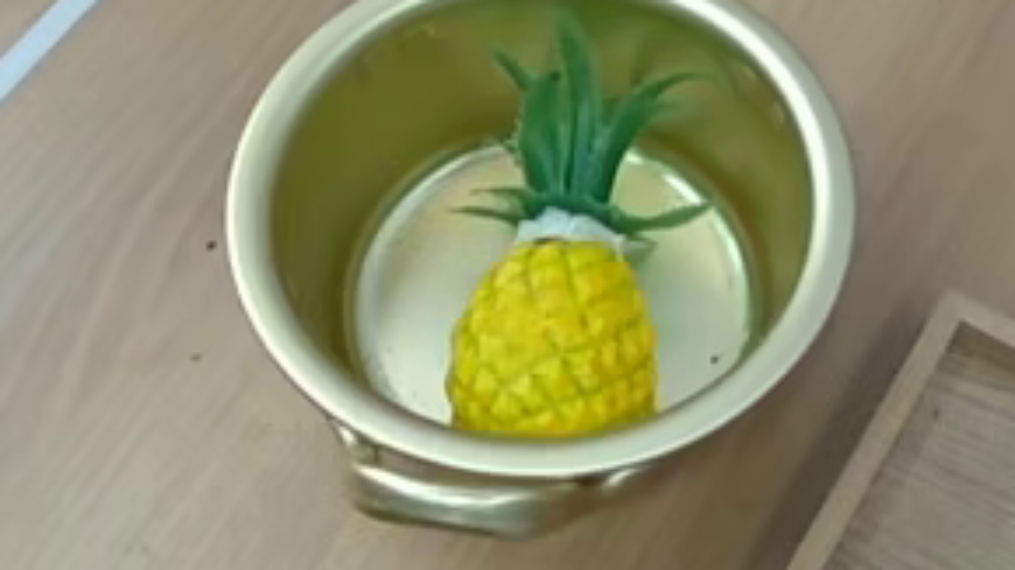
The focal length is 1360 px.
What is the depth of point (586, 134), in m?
0.390
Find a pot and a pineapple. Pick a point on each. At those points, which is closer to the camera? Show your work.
Pot: pixel (358, 264), depth ≈ 42.1 cm
Pineapple: pixel (551, 337), depth ≈ 35.4 cm
Depths: 35.4 < 42.1
Closer: pineapple
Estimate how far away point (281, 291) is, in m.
0.351
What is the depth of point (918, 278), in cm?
43.0
